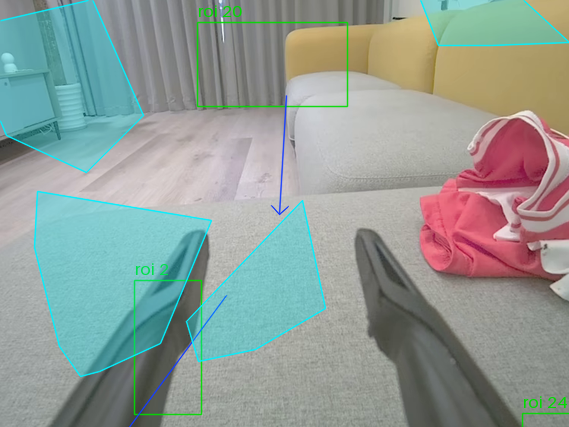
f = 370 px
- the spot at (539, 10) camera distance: 37.9 in
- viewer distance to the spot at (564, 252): 9.8 in
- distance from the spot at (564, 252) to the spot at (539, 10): 40.6 in
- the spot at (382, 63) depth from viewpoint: 90.9 in
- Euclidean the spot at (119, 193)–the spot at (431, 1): 86.0 in
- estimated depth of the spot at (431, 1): 90.9 in
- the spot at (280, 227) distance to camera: 15.4 in
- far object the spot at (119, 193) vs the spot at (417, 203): The spot at (119, 193)
